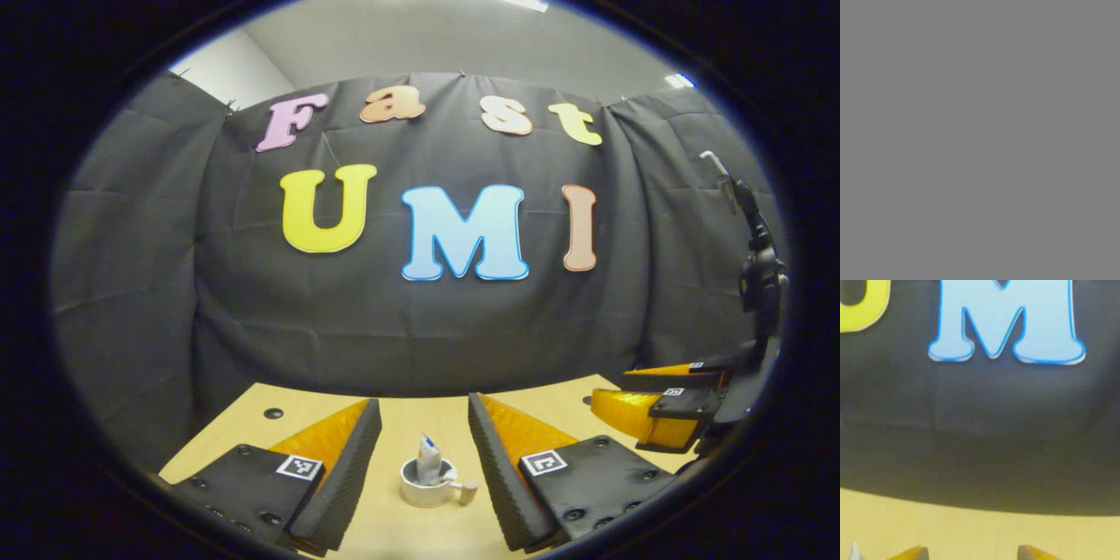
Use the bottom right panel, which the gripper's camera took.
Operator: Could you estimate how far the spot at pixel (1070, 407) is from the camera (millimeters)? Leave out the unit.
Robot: 615
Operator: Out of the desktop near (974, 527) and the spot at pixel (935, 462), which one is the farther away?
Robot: spot at pixel (935, 462)
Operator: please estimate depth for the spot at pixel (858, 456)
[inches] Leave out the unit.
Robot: 29.5
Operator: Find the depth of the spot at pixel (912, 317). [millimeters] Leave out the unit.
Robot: 636
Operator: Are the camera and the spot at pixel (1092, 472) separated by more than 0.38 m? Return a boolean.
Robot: true
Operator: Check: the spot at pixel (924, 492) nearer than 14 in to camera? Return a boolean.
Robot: false
